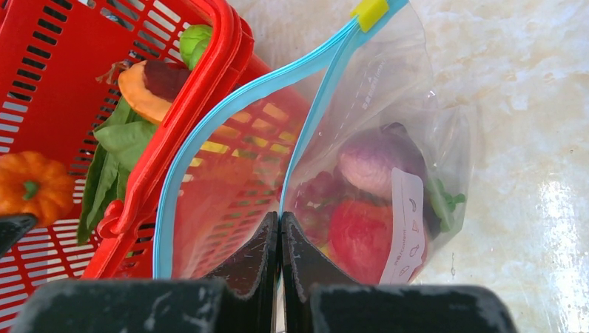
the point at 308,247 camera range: 10 cm
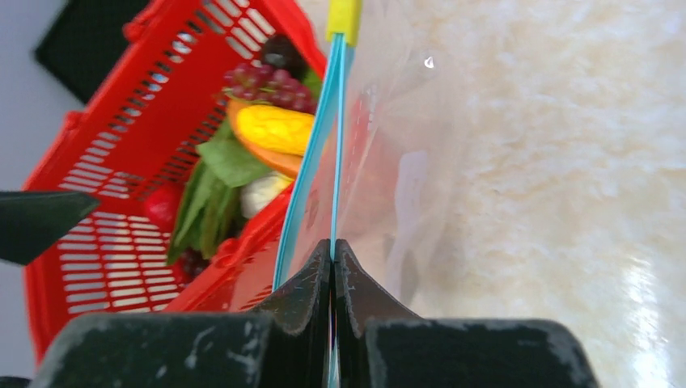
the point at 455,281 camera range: 41 cm
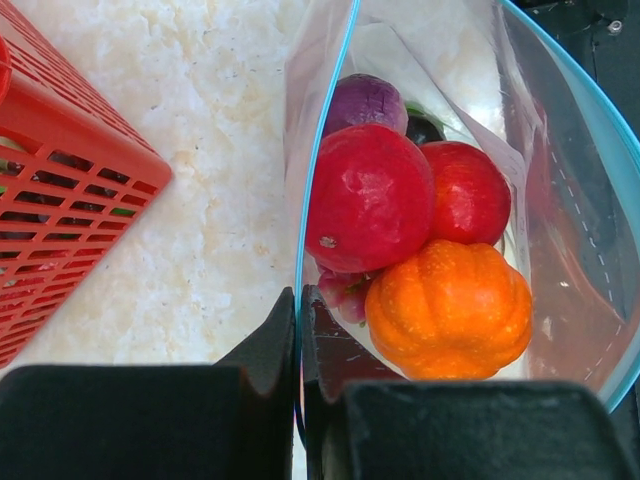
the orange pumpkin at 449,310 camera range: 20 cm
